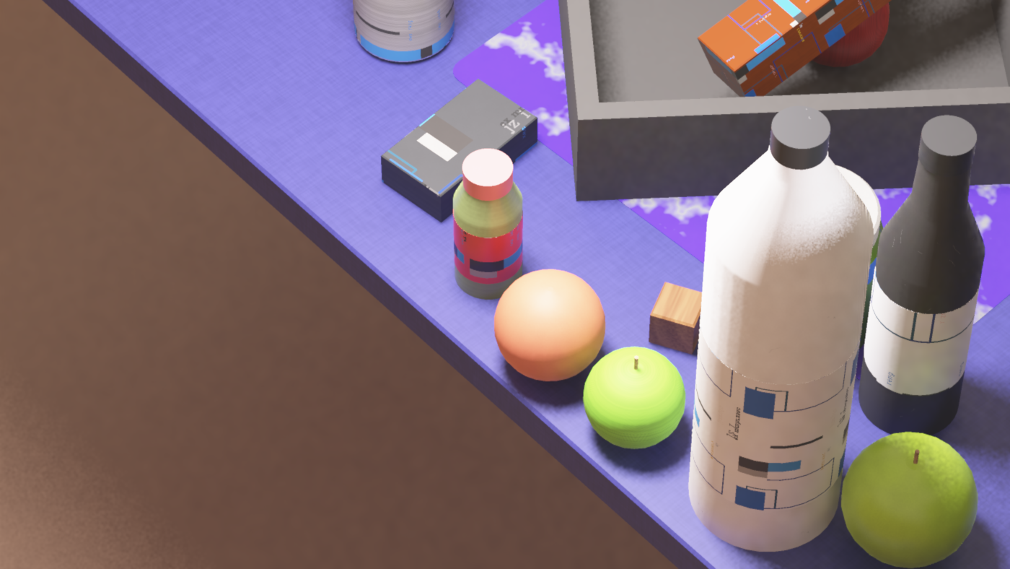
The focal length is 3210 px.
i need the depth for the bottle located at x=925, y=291 About 180 cm
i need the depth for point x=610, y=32 About 211 cm
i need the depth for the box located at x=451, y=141 About 202 cm
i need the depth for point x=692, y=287 About 198 cm
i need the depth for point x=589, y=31 About 201 cm
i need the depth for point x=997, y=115 About 198 cm
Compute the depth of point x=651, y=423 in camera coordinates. About 186 cm
